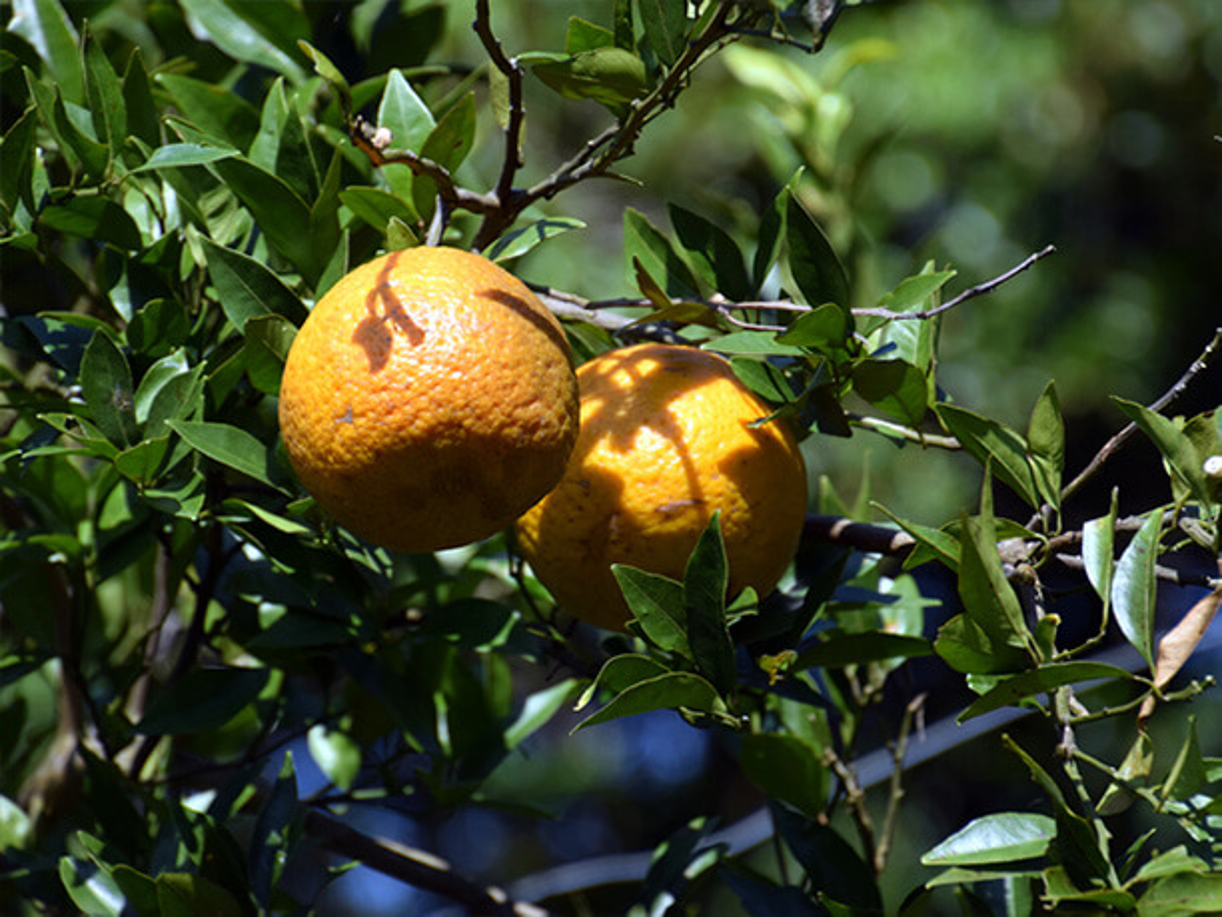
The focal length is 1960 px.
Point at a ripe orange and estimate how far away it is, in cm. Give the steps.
Location: (428, 400)
Opposite edges: (360, 532), (500, 268)
Size in pixels = √((500 − 360)² + (532 − 268)²) = 299 px
True size ≈ 7.4 cm
Depth = focal length × true size ÷ size in pixels = 1960 × 7.4 ÷ 299 = 48.5 cm
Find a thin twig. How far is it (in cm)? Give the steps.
Location: (961, 296)
Opposite edges: (855, 314), (1055, 250)
Size in pixels = √((1055 − 855)² + (314 − 250)²) = 210 px
True size ≈ 5.4 cm
Depth = focal length × true size ÷ size in pixels = 1960 × 5.4 ÷ 210 = 50.4 cm
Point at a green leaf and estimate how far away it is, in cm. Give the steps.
Location: (709, 608)
Opposite edges: (713, 514), (717, 690)
Size in pixels = √((717 − 713)² + (690 − 514)²) = 176 px
True size ≈ 4.5 cm
Depth = focal length × true size ÷ size in pixels = 1960 × 4.5 ÷ 176 = 50.1 cm
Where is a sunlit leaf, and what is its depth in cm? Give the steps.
Location: (1139, 586)
Opposite edges: (1143, 658), (1147, 514)
Size in pixels = √((1147 − 1143)² + (658 − 514)²) = 144 px
True size ≈ 3.6 cm
Depth = focal length × true size ÷ size in pixels = 1960 × 3.6 ÷ 144 = 49.0 cm
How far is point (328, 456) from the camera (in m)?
0.487
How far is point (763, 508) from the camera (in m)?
0.534
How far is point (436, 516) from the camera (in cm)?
49.1
